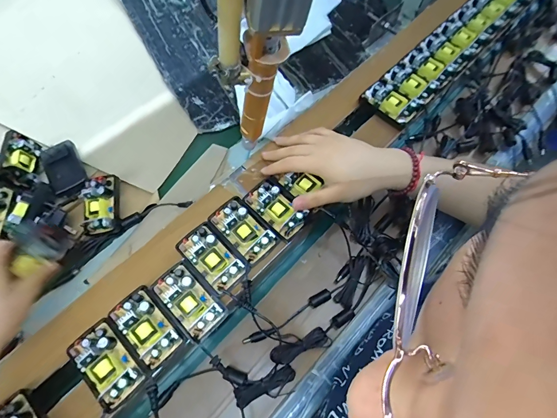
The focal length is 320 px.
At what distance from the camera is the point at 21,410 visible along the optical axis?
1.001ft

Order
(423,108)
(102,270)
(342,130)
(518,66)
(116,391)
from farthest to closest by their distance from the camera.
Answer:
(518,66) → (342,130) → (423,108) → (102,270) → (116,391)

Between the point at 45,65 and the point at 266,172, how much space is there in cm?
46.5

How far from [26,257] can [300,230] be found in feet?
0.97

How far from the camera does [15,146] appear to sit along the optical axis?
17.75 inches

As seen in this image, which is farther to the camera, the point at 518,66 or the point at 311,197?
the point at 518,66

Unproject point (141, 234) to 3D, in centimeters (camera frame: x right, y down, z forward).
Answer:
(-18.6, 3.5, 43.6)

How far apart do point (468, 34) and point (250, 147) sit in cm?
42.5

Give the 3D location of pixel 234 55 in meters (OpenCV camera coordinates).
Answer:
(-0.035, -0.124, 0.259)

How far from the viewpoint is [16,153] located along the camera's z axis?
44.8 cm

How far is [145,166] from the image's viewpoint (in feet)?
1.64

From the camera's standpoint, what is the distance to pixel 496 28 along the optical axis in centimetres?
52.6

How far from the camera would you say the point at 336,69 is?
0.57 metres

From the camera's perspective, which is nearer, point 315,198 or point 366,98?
point 315,198

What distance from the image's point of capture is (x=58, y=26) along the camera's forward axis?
0.60 m

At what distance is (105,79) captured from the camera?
0.56 meters

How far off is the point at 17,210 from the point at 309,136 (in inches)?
15.21

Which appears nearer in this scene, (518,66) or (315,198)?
(315,198)

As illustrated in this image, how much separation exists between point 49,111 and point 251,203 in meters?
0.39

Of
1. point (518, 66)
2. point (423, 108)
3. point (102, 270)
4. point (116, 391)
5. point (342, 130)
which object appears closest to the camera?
point (116, 391)

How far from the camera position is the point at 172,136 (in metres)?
0.52

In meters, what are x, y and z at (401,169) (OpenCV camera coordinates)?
(0.143, -0.046, 0.373)

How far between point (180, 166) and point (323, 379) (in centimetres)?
35.7
